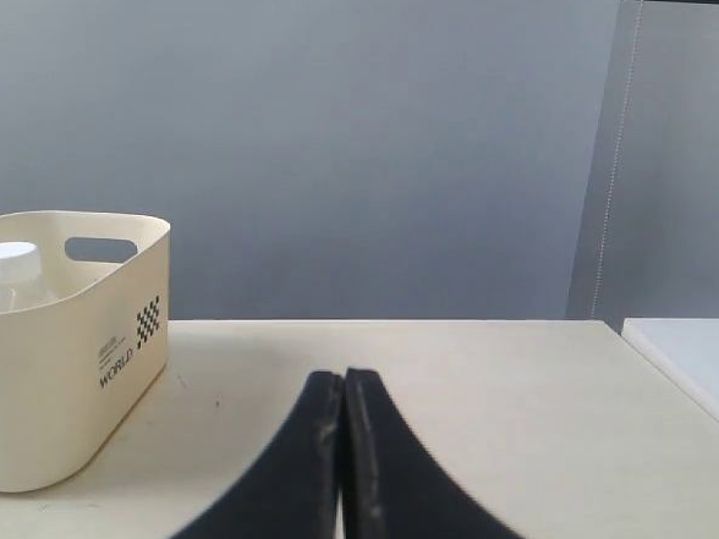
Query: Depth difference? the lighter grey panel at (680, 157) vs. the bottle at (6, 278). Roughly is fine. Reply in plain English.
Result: The lighter grey panel at (680, 157) is 0.52 m farther back.
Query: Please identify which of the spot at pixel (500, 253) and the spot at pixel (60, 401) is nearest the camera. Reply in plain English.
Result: Closer: the spot at pixel (60, 401)
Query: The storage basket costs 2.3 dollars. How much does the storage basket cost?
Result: The storage basket costs 2.3 dollars.
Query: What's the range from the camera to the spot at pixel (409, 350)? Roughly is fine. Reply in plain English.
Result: Estimated at 0.64 m.
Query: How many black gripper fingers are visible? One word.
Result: Two
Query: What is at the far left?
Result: A cream basket
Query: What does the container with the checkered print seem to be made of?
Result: It seems to be made of plastic.
